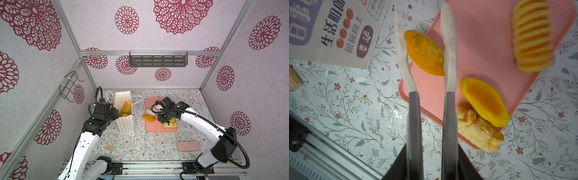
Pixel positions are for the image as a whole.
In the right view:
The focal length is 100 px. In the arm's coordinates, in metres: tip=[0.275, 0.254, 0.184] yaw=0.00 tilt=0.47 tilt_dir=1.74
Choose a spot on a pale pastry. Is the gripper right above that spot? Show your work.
Pale pastry: pixel (479, 129)
Going straight down, the gripper lands at: (431, 145)
Offset right in the picture: about 0.086 m
Offset up in the picture: about -0.028 m (as if seen from straight overhead; perspective puts the point's pixel above the landing spot)
Picture right, in the arm's axes = (cos(yaw), sin(yaw)) = (cos(0.00), sin(0.00)) = (1.000, 0.000)
Picture up, in the arm's axes = (-sin(yaw), cos(yaw)) = (0.000, 1.000)
Move = offset right * picture right + offset up * picture up = 0.086 * (1.000, 0.000) + (-0.028) * (0.000, 1.000) = (0.086, -0.028) m
New position = tip + move = (0.275, 0.254) + (0.086, -0.028) = (0.361, 0.226) m
Distance to move = sqrt(0.086^2 + (-0.028)^2) = 0.090 m
Lined up (within 0.02 m)? 0.090 >= 0.02, so no
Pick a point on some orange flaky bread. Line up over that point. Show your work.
Orange flaky bread: pixel (424, 53)
Going straight down, the gripper lands at: (431, 145)
Offset right in the picture: about -0.021 m
Offset up in the picture: about 0.114 m
Picture right, in the arm's axes = (cos(yaw), sin(yaw)) = (cos(0.00), sin(0.00)) = (1.000, 0.000)
Picture up, in the arm's axes = (-sin(yaw), cos(yaw)) = (0.000, 1.000)
Move = offset right * picture right + offset up * picture up = -0.021 * (1.000, 0.000) + 0.114 * (0.000, 1.000) = (-0.021, 0.114) m
New position = tip + move = (0.275, 0.254) + (-0.021, 0.114) = (0.254, 0.368) m
Distance to move = sqrt((-0.021)^2 + 0.114^2) = 0.116 m
Lined up before the move (within 0.02 m)? 0.116 >= 0.02, so no
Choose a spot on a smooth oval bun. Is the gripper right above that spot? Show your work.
Smooth oval bun: pixel (484, 101)
Going straight down, the gripper lands at: (431, 145)
Offset right in the picture: about 0.100 m
Offset up in the picture: about 0.022 m
Picture right, in the arm's axes = (cos(yaw), sin(yaw)) = (cos(0.00), sin(0.00)) = (1.000, 0.000)
Picture up, in the arm's axes = (-sin(yaw), cos(yaw)) = (0.000, 1.000)
Move = offset right * picture right + offset up * picture up = 0.100 * (1.000, 0.000) + 0.022 * (0.000, 1.000) = (0.100, 0.022) m
New position = tip + move = (0.275, 0.254) + (0.100, 0.022) = (0.375, 0.276) m
Distance to move = sqrt(0.100^2 + 0.022^2) = 0.102 m
Lined up (within 0.02 m)? 0.102 >= 0.02, so no
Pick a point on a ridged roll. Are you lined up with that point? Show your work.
Ridged roll: pixel (533, 35)
Going straight down, the gripper lands at: (431, 145)
Offset right in the picture: about 0.195 m
Offset up in the picture: about 0.147 m
Picture right, in the arm's axes = (cos(yaw), sin(yaw)) = (cos(0.00), sin(0.00)) = (1.000, 0.000)
Picture up, in the arm's axes = (-sin(yaw), cos(yaw)) = (0.000, 1.000)
Move = offset right * picture right + offset up * picture up = 0.195 * (1.000, 0.000) + 0.147 * (0.000, 1.000) = (0.195, 0.147) m
New position = tip + move = (0.275, 0.254) + (0.195, 0.147) = (0.470, 0.401) m
Distance to move = sqrt(0.195^2 + 0.147^2) = 0.244 m
Lined up (within 0.02 m)? 0.244 >= 0.02, so no
